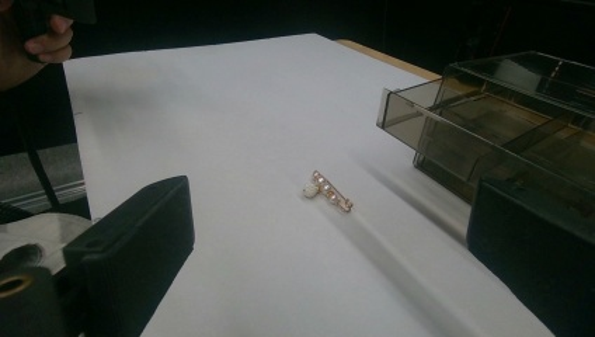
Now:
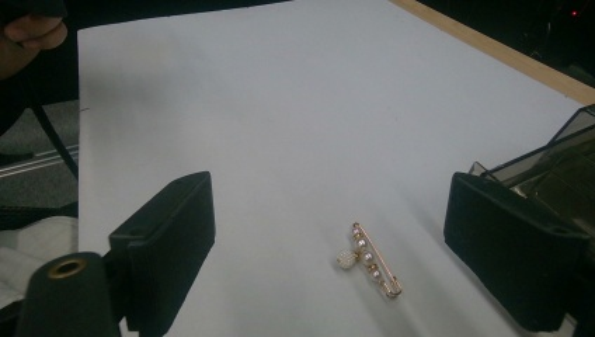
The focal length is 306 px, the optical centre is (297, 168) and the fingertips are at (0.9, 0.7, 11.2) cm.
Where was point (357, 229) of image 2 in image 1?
[317, 173]
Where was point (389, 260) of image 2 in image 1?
[342, 190]
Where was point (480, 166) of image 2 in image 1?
[386, 90]
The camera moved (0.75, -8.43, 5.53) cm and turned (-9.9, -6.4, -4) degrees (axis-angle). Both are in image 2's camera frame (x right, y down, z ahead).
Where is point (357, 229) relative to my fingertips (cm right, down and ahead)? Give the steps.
Match in image 1: (317, 173)
Lens distortion: small
Corrected for the turn = (317, 173) rotated by (9.9, 6.4, 4) degrees = (354, 122)
Disparity in y = 122 − 229 = -107 px
Pixels from centre = 122 − 168 = -46 px
Depth = (focal length × move down − pixels from centre × move ahead) ÷ disparity = (306 × (-8.43) − (-46) × 5.53) ÷ (-107) = (-2579.58 − (-254.38)) ÷ (-107) = -2325.2 ÷ (-107) = 21.7 cm
Right of the camera = (x − centre x) × depth ÷ focal length = (357 − 297) × 21.7 ÷ 306 = 4.3 cm
Down from the camera = (y − centre y) × depth ÷ focal length = (229 − 168) × 21.7 ÷ 306 = 4.3 cm
From the fingertips = (right, down, depth) − fingertips = (4.3, 4.3, 21.7) − (0.9, 0.7, 11.2) = (3.4, 3.6, 10.5) cm
Between the fingers? no
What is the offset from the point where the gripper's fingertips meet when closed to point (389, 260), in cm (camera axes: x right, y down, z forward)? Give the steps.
Match in image 1: (342, 190)
Lens distortion: small
Corrected for the turn = (342, 190) rotated by (9.9, 6.4, 4) degrees = (378, 141)
Disparity in y = 141 − 260 = -119 px
Pixels from centre = 141 − 168 = -27 px
Depth = (focal length × move down − pixels from centre × move ahead) ÷ disparity = (306 × (-8.43) − (-27) × 5.53) ÷ (-119) = (-2579.58 − (-149.31)) ÷ (-119) = -2430.27 ÷ (-119) = 20.4 cm
Right of the camera = (x − centre x) × depth ÷ focal length = (389 − 297) × 20.4 ÷ 306 = 6.1 cm
Down from the camera = (y − centre y) × depth ÷ focal length = (260 − 168) × 20.4 ÷ 306 = 6.1 cm
From the fingertips = (right, down, depth) − fingertips = (6.1, 6.1, 20.4) − (0.9, 0.7, 11.2) = (5.2, 5.4, 9.2) cm
Between the fingers? no
